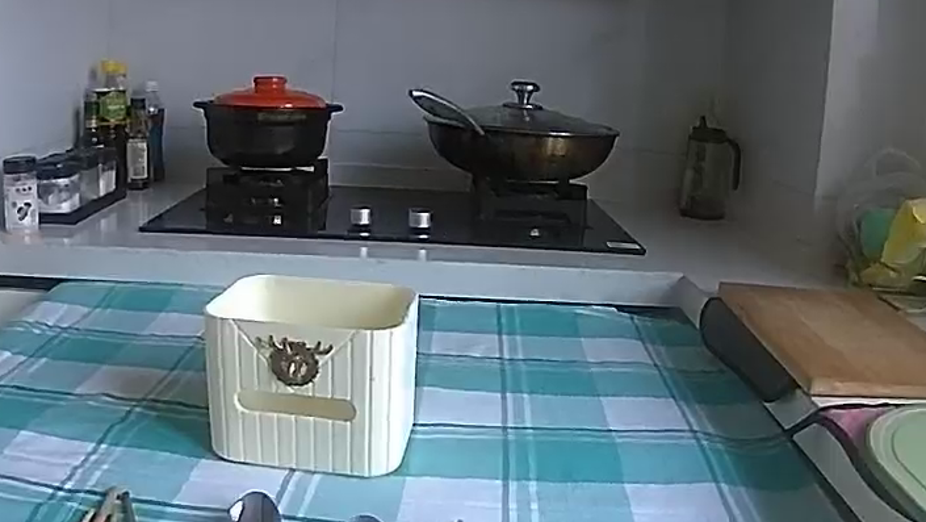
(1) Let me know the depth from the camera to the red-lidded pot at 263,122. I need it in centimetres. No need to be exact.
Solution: 124
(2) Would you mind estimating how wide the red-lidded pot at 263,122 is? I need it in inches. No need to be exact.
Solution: 8
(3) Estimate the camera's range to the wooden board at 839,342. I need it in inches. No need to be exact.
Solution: 30
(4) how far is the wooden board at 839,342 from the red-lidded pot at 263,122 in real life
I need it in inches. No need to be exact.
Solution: 36
